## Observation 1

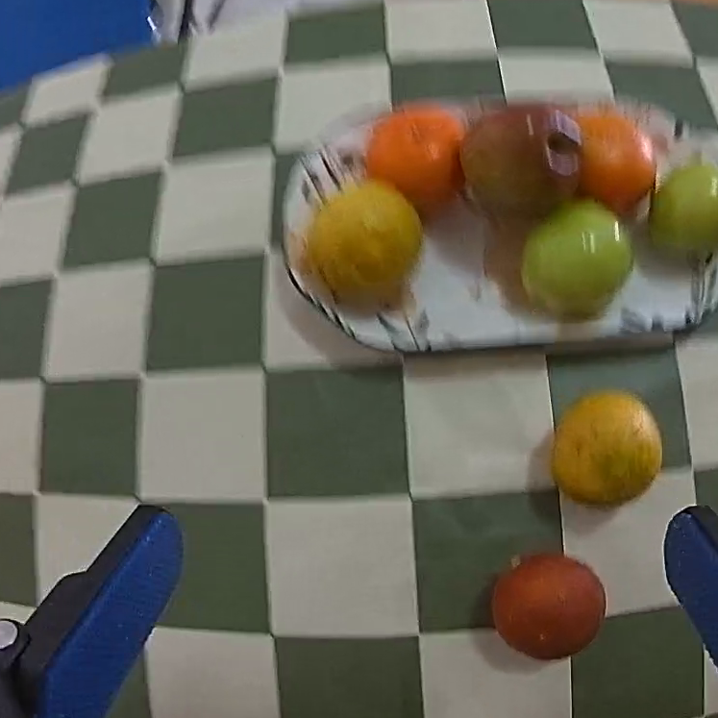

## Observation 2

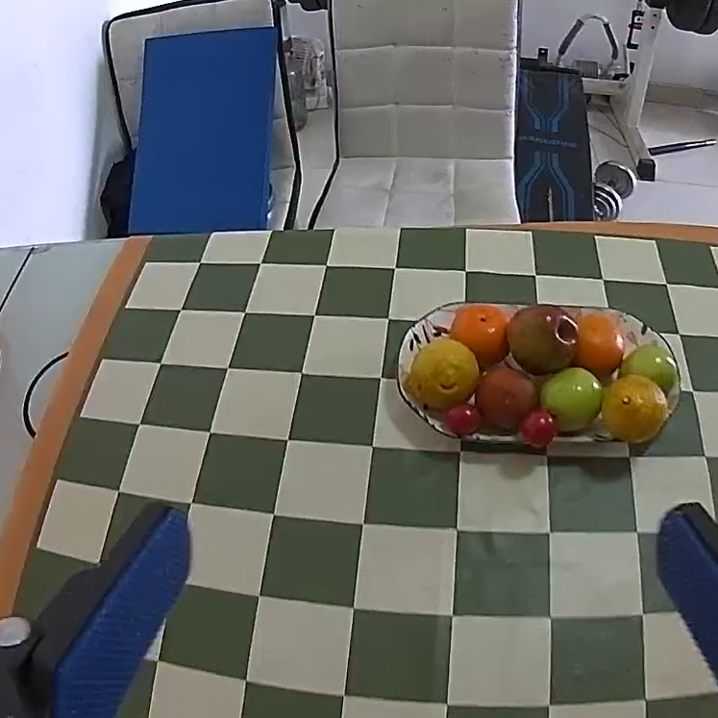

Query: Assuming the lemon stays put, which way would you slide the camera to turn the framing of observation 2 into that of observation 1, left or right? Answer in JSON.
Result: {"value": "left"}
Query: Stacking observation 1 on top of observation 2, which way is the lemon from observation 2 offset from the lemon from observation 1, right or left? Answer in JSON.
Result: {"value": "left"}
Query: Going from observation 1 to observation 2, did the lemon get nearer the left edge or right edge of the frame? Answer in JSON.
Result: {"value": "left edge"}
